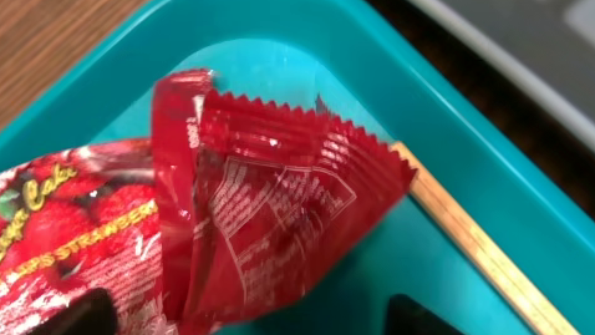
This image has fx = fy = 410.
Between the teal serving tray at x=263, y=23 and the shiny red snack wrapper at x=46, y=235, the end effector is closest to the shiny red snack wrapper.
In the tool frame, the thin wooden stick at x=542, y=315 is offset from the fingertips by 0.07 metres right, 0.00 metres down and 0.00 metres back.
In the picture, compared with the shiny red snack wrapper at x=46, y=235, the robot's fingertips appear lower.
